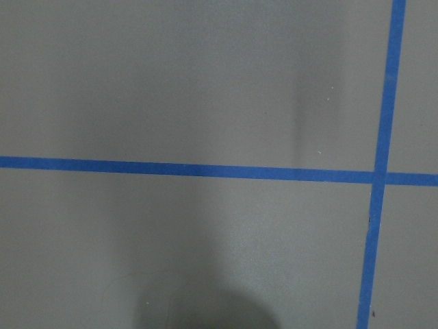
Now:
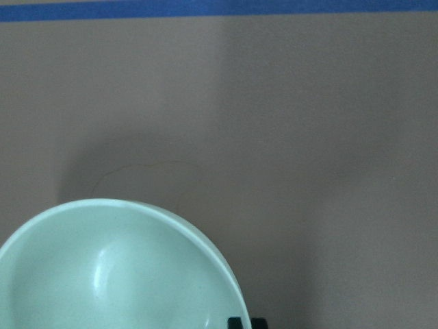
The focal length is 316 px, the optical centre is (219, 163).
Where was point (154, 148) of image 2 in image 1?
[152, 261]
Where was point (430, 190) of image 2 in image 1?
[337, 287]
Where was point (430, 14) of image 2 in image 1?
[333, 182]
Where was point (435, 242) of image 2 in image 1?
[342, 319]
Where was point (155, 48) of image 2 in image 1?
[154, 193]
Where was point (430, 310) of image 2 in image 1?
out of view
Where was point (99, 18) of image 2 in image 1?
[112, 171]
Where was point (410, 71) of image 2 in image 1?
[323, 215]
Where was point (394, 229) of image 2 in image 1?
[316, 312]
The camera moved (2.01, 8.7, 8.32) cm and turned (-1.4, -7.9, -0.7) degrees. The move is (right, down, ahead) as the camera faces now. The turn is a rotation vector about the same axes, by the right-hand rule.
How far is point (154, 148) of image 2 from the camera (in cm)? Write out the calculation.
Match in image 1: (152, 261)
Lens distortion: small
With the camera's turn undone = (152, 261) rotated by (1.4, 7.9, 0.7) degrees = (196, 250)
Disparity in y = 250 - 148 = 102 px
Pixels from centre = 250 - 163 = 87 px
Depth = (focal length * move down - pixels from centre * move ahead) / disparity = (316 * 8.7 - 87 * 8.32) / 102 = (2749.2 - 723.84) / 102 = 2025.36 / 102 = 19.9 cm
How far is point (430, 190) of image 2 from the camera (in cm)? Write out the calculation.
Match in image 1: (337, 287)
Lens distortion: small
With the camera's turn undone = (337, 287) rotated by (1.4, 7.9, 0.7) degrees = (387, 288)
Disparity in y = 288 - 190 = 98 px
Pixels from centre = 288 - 163 = 125 px
Depth = (focal length * move down - pixels from centre * move ahead) / disparity = (316 * 8.7 - 125 * 8.32) / 98 = (2749.2 - 1040) / 98 = 1709.2 / 98 = 17.4 cm
